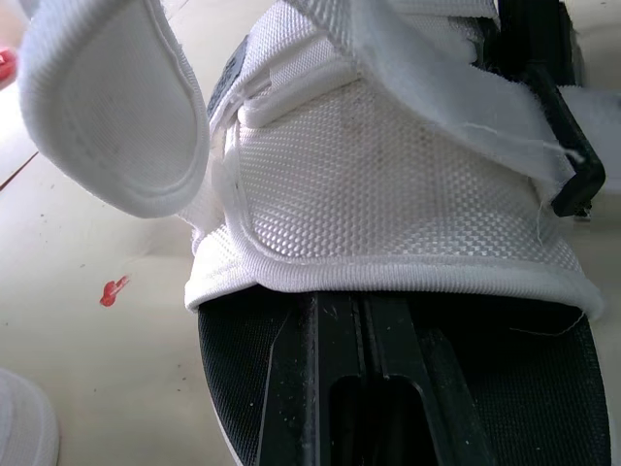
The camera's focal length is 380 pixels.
[request] what depth is the spot at pixel (x=267, y=79) at
No need to be exact.
[reply] 10 centimeters.
[request] Give me the depth of the spot at pixel (x=377, y=294). No need to be exact.
[reply] 7 centimeters.
[request] From the camera, how far is the spot at pixel (x=50, y=110)? No need to be exact.
[reply] 7 centimeters.
[request] Where along the depth axis is the spot at pixel (x=240, y=146), counting from the camera? No need to be exact.
[reply] 10 centimeters.
